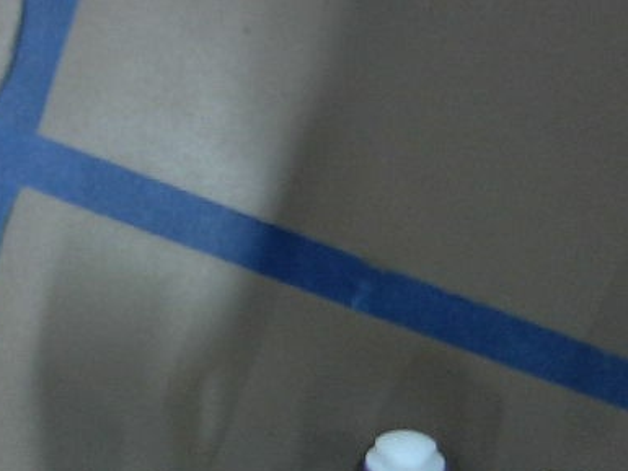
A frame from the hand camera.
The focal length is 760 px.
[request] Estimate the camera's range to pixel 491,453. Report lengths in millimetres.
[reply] around 156 millimetres
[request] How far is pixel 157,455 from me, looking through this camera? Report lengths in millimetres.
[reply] around 153 millimetres
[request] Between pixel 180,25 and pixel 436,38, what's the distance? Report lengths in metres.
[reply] around 0.045 metres
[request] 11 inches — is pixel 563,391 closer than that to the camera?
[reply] yes
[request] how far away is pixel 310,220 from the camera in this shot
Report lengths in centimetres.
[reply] around 14.2 centimetres
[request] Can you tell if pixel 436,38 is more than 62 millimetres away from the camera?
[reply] yes
